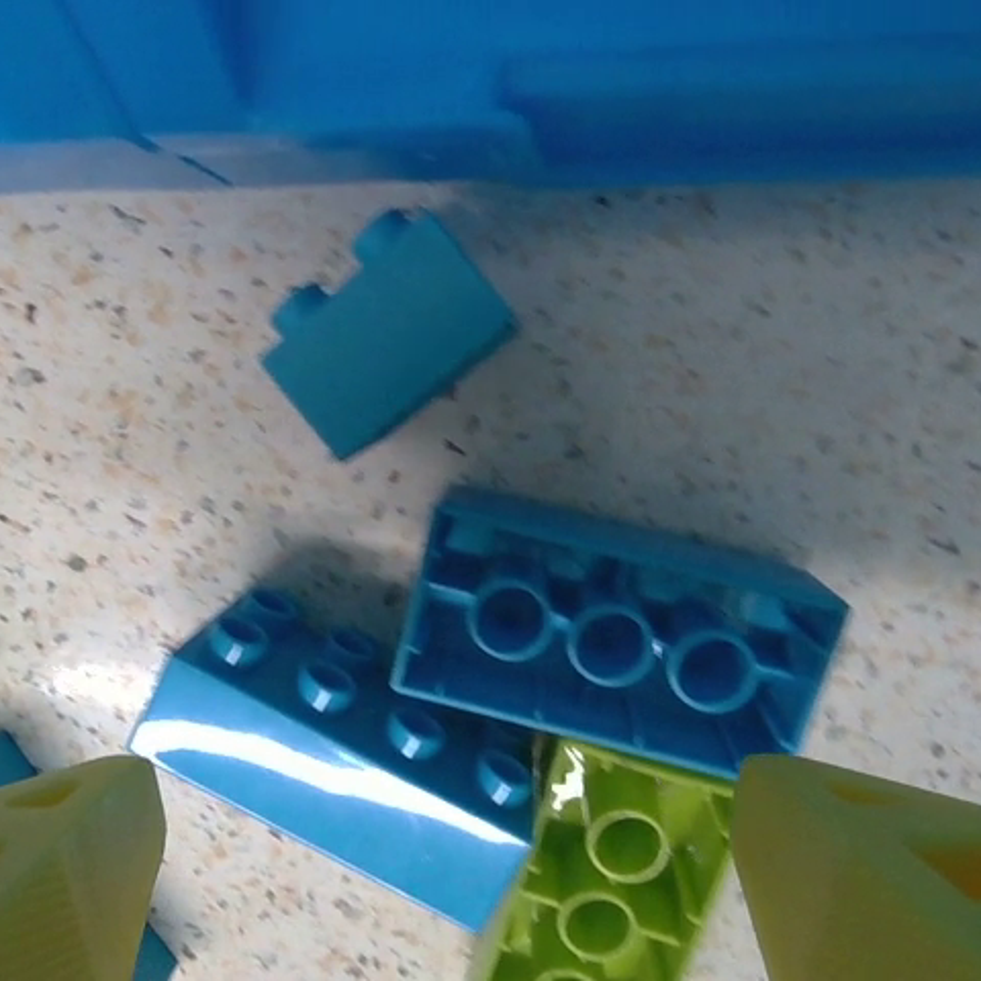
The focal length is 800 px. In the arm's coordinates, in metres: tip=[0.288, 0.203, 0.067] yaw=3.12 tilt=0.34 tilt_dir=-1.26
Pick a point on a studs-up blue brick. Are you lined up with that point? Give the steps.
Studs-up blue brick: at (338, 749)
Going straight down, the gripper lands at: (467, 685)
Offset right in the image ≈ -0.019 m
Offset up in the image ≈ -0.007 m
Image right, in the arm's axes = (cos(yaw), sin(yaw)) = (cos(3.12), sin(3.12)) = (-1.000, 0.022)
Image up, in the arm's axes = (-sin(yaw), cos(yaw)) = (-0.022, -1.000)
Move = offset right × image right + offset up × image up = -0.019 × (-1.000, 0.022) + (-0.007) × (-0.022, -1.000) = (0.019, 0.007) m
New position = tip + move = (0.288, 0.203) + (0.019, 0.007) = (0.307, 0.210) m
Distance to move = √(0.019² + 0.007²) = 0.02025 m
Lined up (within 0.02 m)? 0.02025 ≥ 0.02, so no
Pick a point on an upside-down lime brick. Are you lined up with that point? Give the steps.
Upside-down lime brick: at (603, 898)
Going straight down, the gripper lands at: (467, 685)
Offset right in the image ≈ 0.023 m
Offset up in the image ≈ -0.038 m
Image right, in the arm's axes = (cos(yaw), sin(yaw)) = (cos(3.12), sin(3.12)) = (-1.000, 0.022)
Image up, in the arm's axes = (-sin(yaw), cos(yaw)) = (-0.022, -1.000)
Move = offset right × image right + offset up × image up = 0.023 × (-1.000, 0.022) + (-0.038) × (-0.022, -1.000) = (-0.022, 0.039) m
New position = tip + move = (0.288, 0.203) + (-0.022, 0.039) = (0.266, 0.242) m
Distance to move = √((-0.022)² + 0.039²) = 0.045 m
Lined up (within 0.02 m)? 0.045 ≥ 0.02, so no
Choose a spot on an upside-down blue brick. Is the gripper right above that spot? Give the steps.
Upside-down blue brick: at (614, 634)
Going straight down, the gripper lands at: (467, 685)
Offset right in the image ≈ 0.024 m
Offset up in the image ≈ 0.008 m
Image right, in the arm's axes = (cos(yaw), sin(yaw)) = (cos(3.12), sin(3.12)) = (-1.000, 0.022)
Image up, in the arm's axes = (-sin(yaw), cos(yaw)) = (-0.022, -1.000)
Move = offset right × image right + offset up × image up = 0.024 × (-1.000, 0.022) + 0.008 × (-0.022, -1.000) = (-0.024, -0.007) m
New position = tip + move = (0.288, 0.203) + (-0.024, -0.007) = (0.264, 0.196) m
Distance to move = √((-0.024)² + (-0.007)²) = 0.025 m
Lined up (within 0.02 m)? 0.025 ≥ 0.02, so no
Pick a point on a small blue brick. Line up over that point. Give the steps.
Small blue brick: at (389, 325)
Going straight down, the gripper lands at: (467, 685)
Offset right in the image ≈ -0.009 m
Offset up in the image ≈ 0.056 m
Image right, in the arm's axes = (cos(yaw), sin(yaw)) = (cos(3.12), sin(3.12)) = (-1.000, 0.022)
Image up, in the arm's axes = (-sin(yaw), cos(yaw)) = (-0.022, -1.000)
Move = offset right × image right + offset up × image up = -0.009 × (-1.000, 0.022) + 0.056 × (-0.022, -1.000) = (0.008, -0.056) m
New position = tip + move = (0.288, 0.203) + (0.008, -0.056) = (0.296, 0.147) m
Distance to move = √(0.008² + (-0.056)²) = 0.057 m
Lined up before the move (within 0.02 m)? 0.057 ≥ 0.02, so no
